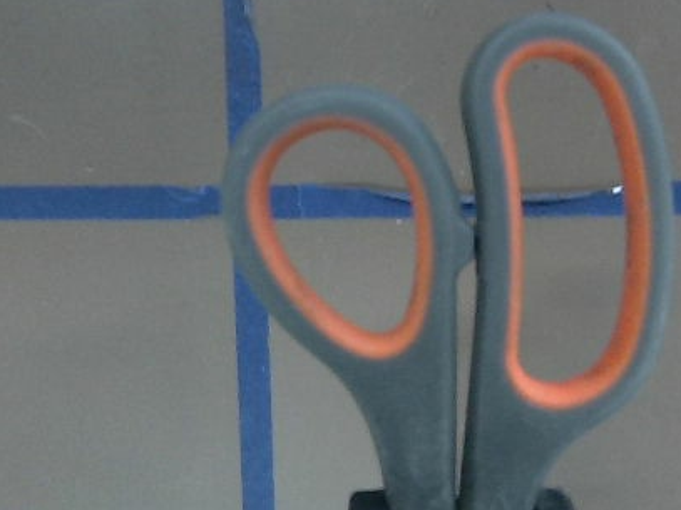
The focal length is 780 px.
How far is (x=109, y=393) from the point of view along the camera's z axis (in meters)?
0.241

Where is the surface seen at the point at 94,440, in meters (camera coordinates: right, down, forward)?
(-0.075, 0.057, 0.244)

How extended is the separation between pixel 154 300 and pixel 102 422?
42mm

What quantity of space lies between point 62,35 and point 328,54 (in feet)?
0.248

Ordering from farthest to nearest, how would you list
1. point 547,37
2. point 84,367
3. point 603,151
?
point 84,367
point 603,151
point 547,37

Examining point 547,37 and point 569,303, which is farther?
point 569,303

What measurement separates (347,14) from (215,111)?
47 millimetres

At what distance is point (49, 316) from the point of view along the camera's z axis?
239mm

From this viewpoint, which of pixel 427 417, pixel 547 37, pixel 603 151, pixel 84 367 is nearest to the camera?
pixel 427 417

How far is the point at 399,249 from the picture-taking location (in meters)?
0.228

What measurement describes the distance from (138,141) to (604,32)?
0.135 m

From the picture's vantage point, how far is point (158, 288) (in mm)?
235

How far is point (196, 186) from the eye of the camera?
0.230 m

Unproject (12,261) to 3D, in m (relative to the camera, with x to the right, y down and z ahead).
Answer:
(-0.097, 0.002, 0.238)

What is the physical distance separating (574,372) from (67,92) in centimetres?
16.9

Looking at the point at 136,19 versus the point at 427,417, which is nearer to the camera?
the point at 427,417

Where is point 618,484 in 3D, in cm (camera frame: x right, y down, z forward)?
(8.6, 7.1, 23.3)

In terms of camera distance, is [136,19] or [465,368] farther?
[136,19]

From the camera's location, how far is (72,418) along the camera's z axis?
243 millimetres

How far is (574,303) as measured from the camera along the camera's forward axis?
0.226 meters

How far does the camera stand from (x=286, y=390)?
0.237m

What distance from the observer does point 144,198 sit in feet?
0.761
